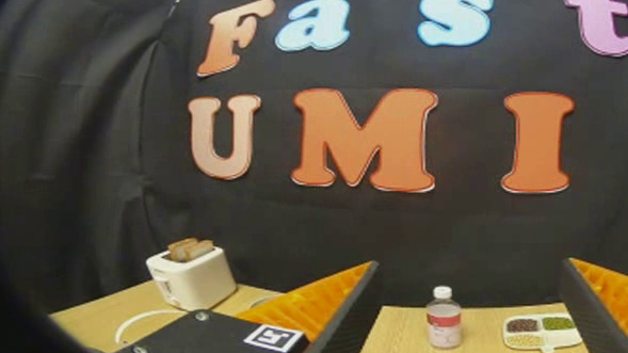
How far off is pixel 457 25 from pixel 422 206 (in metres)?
0.493

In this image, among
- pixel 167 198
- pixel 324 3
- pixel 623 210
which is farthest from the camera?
pixel 167 198

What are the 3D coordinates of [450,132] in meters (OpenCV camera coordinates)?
(0.293, -0.109, 0.708)

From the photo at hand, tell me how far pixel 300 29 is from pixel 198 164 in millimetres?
528

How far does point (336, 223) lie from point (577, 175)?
577mm

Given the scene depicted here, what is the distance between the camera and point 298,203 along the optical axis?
0.884 metres

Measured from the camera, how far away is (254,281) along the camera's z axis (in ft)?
3.187

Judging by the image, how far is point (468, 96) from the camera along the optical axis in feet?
2.247

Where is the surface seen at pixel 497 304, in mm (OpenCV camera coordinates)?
(395, 361, 692)

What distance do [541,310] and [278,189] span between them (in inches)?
28.25

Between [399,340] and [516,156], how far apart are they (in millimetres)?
529

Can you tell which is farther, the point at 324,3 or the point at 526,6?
the point at 324,3

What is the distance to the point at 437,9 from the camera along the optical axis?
704mm

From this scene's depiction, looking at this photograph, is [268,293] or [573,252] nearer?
[573,252]

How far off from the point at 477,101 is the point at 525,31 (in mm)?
231

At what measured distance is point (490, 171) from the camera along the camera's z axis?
67.7 centimetres

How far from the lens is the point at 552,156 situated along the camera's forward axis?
0.616m

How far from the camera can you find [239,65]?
0.953 metres

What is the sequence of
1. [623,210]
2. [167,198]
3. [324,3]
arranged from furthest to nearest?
[167,198] → [324,3] → [623,210]

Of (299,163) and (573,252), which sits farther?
(299,163)

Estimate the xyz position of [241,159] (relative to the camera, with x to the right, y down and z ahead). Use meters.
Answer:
(-0.204, -0.048, 0.957)

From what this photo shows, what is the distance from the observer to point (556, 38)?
23.14 inches

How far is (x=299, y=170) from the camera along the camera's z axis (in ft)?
2.865
